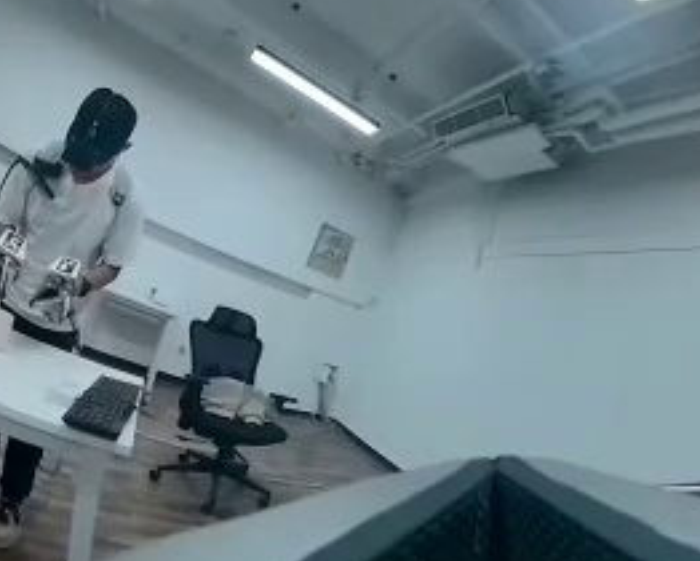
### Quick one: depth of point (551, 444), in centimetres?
Roughly 244.7 centimetres.

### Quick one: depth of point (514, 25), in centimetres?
Roughly 251.9 centimetres.

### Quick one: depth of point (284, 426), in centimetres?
Roughly 450.2 centimetres.

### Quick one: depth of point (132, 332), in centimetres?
Roughly 445.7 centimetres.

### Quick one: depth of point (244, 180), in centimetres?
Roughly 486.4 centimetres.

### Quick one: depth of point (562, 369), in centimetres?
Roughly 255.6 centimetres.

